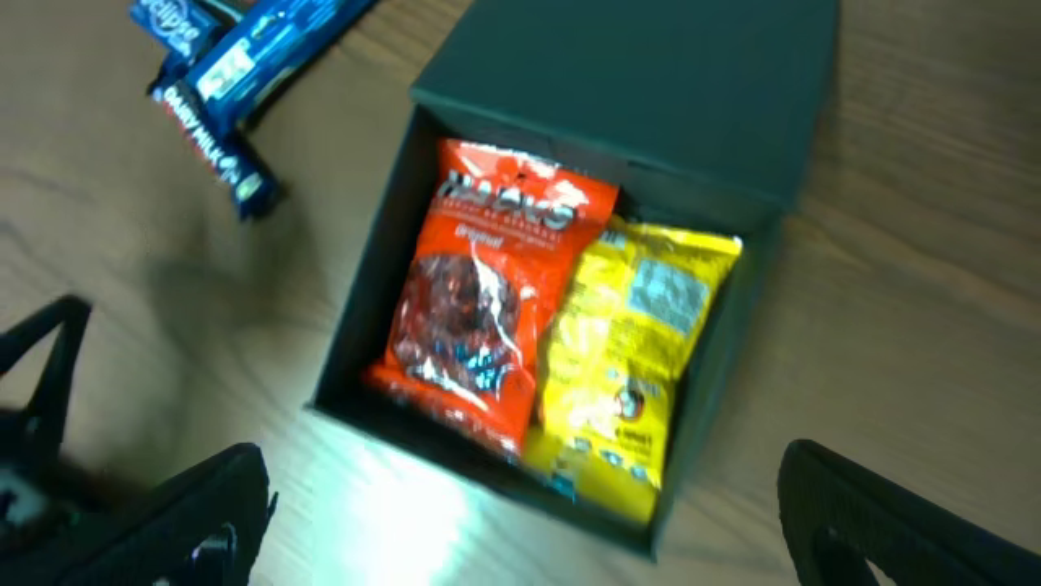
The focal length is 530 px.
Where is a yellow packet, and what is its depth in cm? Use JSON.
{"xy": [653, 269], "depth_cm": 29.2}
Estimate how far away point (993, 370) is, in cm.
29.1
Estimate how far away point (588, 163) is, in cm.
28.3
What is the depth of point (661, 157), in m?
0.255
